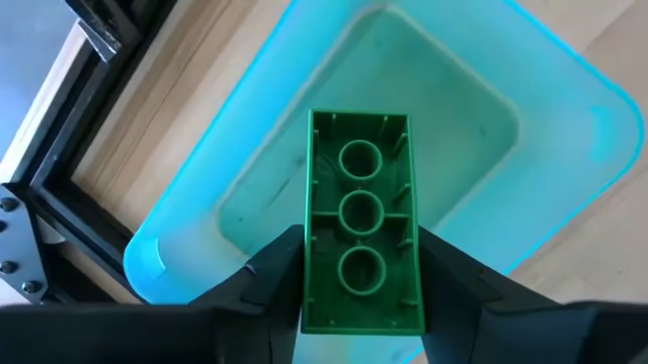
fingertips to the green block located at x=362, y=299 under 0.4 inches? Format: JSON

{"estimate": false}

